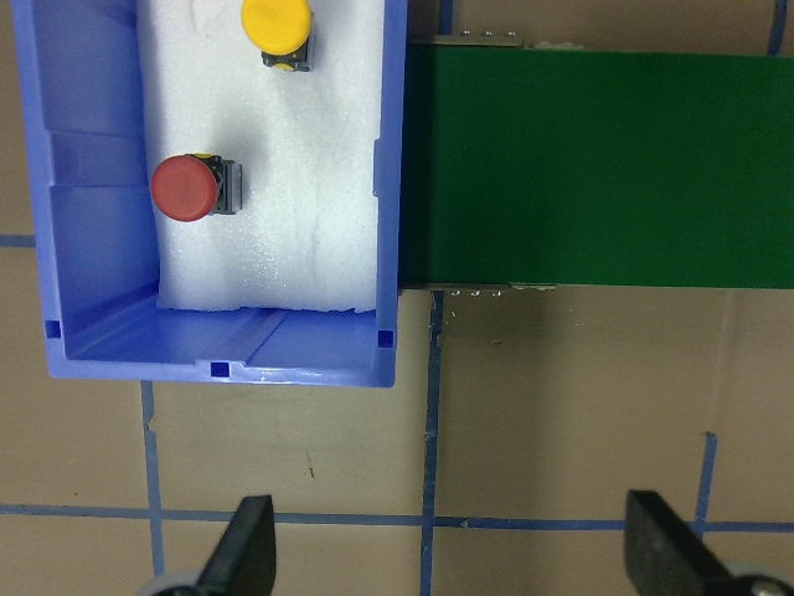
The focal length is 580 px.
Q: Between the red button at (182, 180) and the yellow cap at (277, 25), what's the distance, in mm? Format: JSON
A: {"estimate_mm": 103}
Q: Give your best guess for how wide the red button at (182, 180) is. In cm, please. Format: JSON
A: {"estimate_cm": 3.8}
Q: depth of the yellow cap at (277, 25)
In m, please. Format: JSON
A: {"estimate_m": 0.321}
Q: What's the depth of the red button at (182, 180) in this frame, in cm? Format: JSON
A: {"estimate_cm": 33.8}
